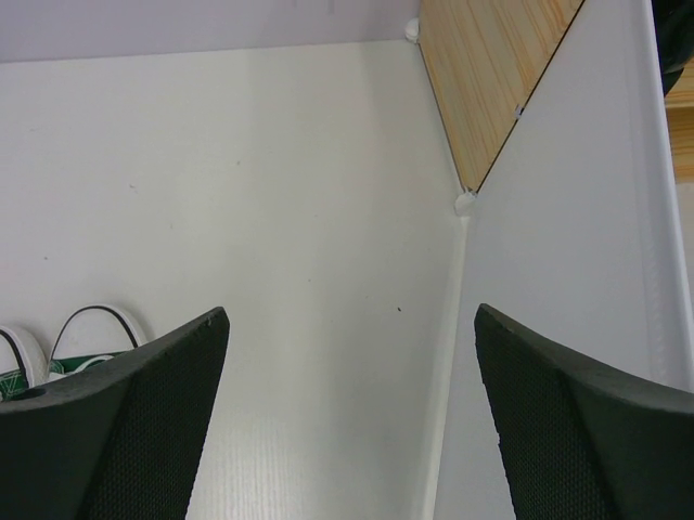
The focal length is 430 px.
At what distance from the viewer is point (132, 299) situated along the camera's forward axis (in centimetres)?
45.4

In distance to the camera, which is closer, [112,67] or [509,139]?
[509,139]

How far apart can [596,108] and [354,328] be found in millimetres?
299

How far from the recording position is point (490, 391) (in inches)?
5.21

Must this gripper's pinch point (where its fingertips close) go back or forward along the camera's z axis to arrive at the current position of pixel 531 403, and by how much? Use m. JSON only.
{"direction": "back", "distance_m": 0.048}

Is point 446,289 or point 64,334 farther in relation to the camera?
point 446,289

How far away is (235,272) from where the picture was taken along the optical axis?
473 mm

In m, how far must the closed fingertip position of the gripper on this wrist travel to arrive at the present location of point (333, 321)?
0.311

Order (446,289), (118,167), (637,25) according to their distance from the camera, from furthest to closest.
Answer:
(118,167) > (446,289) > (637,25)

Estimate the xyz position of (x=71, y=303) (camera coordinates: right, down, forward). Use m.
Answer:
(-0.300, 0.045, 0.447)

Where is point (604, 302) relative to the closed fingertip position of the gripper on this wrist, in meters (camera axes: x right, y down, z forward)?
(0.112, -0.001, 0.036)

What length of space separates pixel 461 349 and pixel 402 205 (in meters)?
0.188

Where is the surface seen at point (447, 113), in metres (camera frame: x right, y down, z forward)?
(0.122, -0.194, 0.553)

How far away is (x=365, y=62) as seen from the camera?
0.616 metres

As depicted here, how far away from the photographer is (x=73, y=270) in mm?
463

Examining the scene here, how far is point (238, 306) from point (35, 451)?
0.405 metres

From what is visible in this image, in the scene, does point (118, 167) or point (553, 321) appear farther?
point (118, 167)

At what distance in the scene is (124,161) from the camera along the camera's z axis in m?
0.524

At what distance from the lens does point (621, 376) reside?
85 mm

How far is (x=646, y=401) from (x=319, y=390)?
384 millimetres

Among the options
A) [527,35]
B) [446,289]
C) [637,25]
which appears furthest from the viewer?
[446,289]

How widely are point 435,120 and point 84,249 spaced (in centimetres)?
46.3

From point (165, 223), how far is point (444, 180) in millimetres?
341

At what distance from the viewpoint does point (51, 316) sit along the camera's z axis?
0.440m

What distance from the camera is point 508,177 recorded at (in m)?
0.387

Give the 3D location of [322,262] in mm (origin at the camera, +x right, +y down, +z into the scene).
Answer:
(-35, 1, 484)

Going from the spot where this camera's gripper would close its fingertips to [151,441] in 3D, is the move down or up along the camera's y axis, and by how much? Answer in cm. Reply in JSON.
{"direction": "down", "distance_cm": 2.1}
